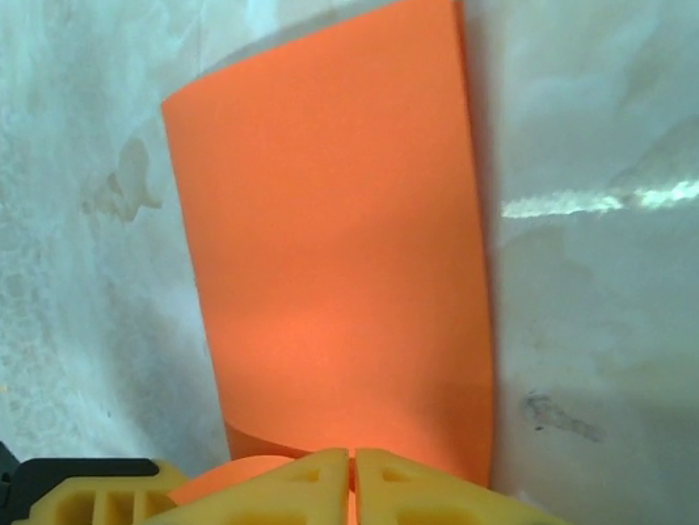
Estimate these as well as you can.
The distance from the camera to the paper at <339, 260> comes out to eleven centimetres.
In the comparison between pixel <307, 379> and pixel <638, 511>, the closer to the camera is pixel <638, 511>.
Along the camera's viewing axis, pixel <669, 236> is seven centimetres out.
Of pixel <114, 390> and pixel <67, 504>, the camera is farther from pixel <114, 390>.
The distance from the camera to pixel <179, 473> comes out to sixteen centimetres.
